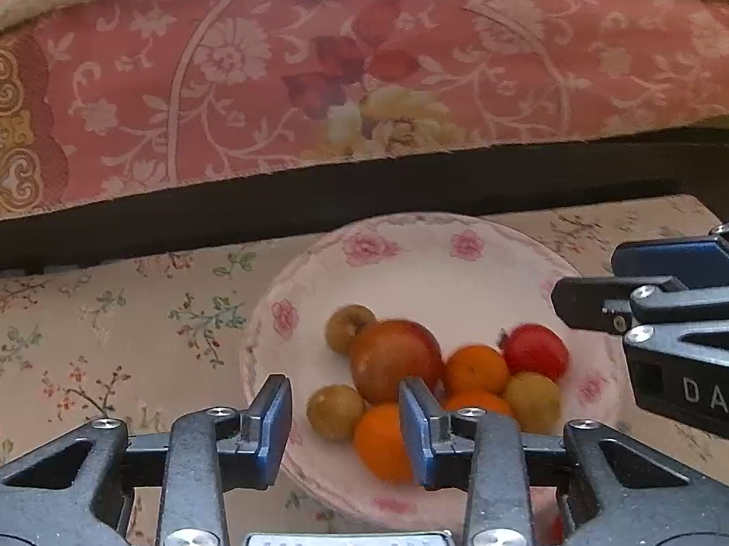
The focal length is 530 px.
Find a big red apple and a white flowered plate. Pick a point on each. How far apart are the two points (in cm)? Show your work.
Big red apple: at (395, 358), depth: about 22.3 cm
White flowered plate: at (420, 243), depth: about 29.9 cm
Difference in the image plane: about 5.7 cm
Depth difference = 29.9 - 22.3 = 7.6 cm
Straight-line distance = sqrt(difference in the image plane^2 + depth difference^2) = sqrt(5.7^2 + 7.6^2) = 9.5 cm
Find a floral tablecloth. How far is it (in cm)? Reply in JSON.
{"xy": [70, 327], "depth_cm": 29.1}
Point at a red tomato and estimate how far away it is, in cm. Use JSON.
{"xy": [535, 351], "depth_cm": 23.3}
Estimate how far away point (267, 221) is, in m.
0.33
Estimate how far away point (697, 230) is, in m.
0.32
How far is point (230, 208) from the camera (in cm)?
32.1
